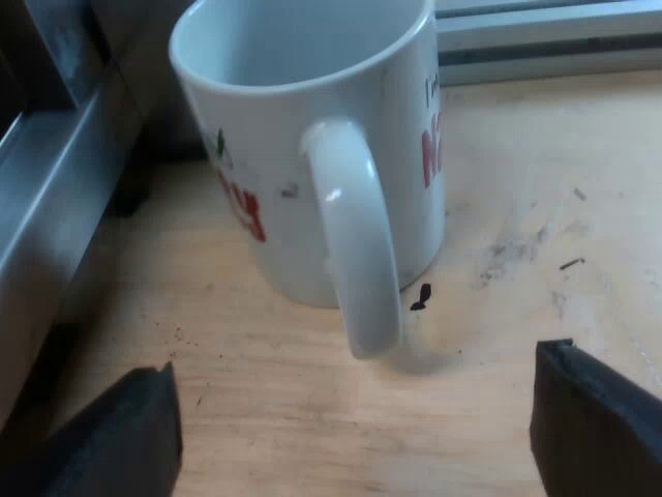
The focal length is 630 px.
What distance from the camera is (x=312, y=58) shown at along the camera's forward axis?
0.239m

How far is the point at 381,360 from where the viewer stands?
0.219 metres

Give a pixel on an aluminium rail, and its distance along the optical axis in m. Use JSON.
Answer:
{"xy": [548, 42], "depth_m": 0.300}

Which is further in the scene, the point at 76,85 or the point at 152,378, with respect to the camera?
the point at 76,85

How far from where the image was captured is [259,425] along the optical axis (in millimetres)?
210

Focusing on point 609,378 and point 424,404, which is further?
point 424,404

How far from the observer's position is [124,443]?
0.282 ft

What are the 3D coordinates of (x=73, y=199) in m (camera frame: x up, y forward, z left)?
(0.023, 0.245, 0.103)

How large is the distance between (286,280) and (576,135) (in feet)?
0.479

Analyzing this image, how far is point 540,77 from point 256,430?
0.713 feet

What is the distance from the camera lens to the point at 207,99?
18.0cm

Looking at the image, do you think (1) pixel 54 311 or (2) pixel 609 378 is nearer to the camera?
(2) pixel 609 378

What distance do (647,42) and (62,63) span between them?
0.838ft

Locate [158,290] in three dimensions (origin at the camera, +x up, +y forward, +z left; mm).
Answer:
(-12, 259, 74)

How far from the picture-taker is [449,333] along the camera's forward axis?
22.1 centimetres

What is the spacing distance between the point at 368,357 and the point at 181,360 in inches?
3.15

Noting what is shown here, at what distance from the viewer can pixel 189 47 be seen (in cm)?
20.1

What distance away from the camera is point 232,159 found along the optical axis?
194mm
